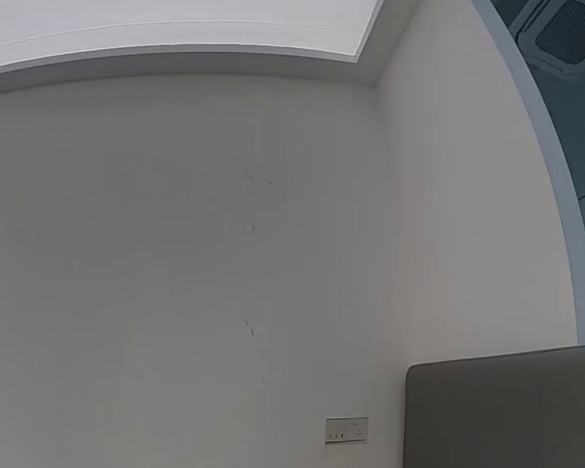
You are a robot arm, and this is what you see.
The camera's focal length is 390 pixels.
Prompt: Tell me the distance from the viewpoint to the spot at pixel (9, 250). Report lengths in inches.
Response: 52.5

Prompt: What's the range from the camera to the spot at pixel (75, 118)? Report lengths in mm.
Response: 1620

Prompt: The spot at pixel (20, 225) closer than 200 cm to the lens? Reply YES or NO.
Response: YES.

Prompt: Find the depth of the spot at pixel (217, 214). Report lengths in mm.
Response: 1578

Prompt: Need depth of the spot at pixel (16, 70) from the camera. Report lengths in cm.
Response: 152.2

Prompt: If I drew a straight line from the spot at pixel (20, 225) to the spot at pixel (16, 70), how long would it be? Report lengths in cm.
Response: 83.8

